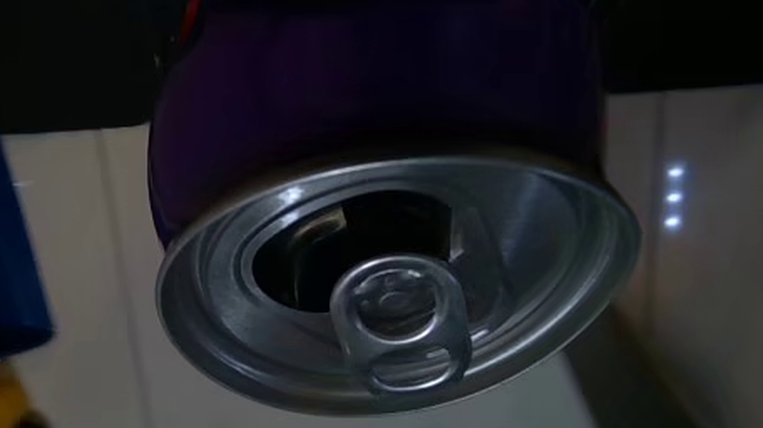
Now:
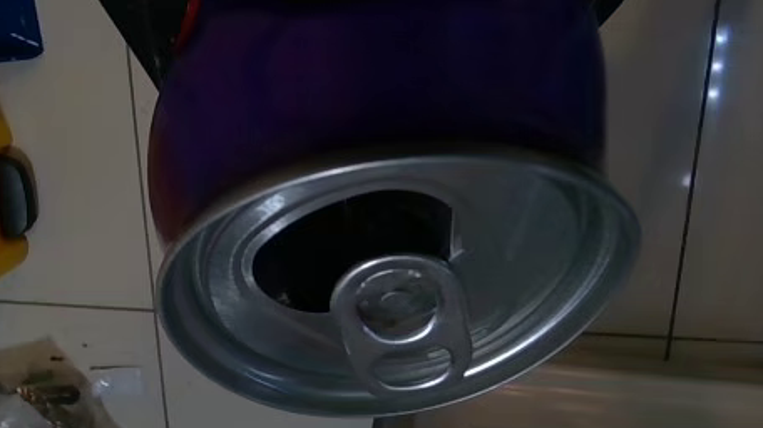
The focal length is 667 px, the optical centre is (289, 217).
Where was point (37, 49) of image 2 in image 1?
[51, 333]
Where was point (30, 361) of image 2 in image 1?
out of view
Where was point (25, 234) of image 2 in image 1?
out of view
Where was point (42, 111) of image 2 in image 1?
[57, 379]
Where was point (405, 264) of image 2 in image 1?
on the gripper
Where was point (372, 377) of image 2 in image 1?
on the gripper
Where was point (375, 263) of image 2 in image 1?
on the gripper
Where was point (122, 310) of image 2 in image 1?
out of view
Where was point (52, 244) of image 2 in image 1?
out of view
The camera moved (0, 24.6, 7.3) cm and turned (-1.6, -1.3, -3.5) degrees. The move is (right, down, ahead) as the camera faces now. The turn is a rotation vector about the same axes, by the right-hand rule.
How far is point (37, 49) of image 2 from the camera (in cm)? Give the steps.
Same point in image 1: (51, 333)
Lens distortion: small
Corrected for the turn = (51, 333) rotated by (1.6, 1.3, 3.5) degrees = (63, 299)
Disparity in y = 299 - 49 = 250 px
Pixels from centre = 299 - 217 = 82 px
Depth = (focal length * move down - pixels from centre * move ahead) / disparity = (667 * 24.6 - 82 * 7.3) / 250 = (16408.2 - 598.6) / 250 = 15809.6 / 250 = 63.2 cm
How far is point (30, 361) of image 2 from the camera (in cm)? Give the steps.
Same point in image 1: out of view, so can't triangulate
Estimated depth ~ 75.3 cm
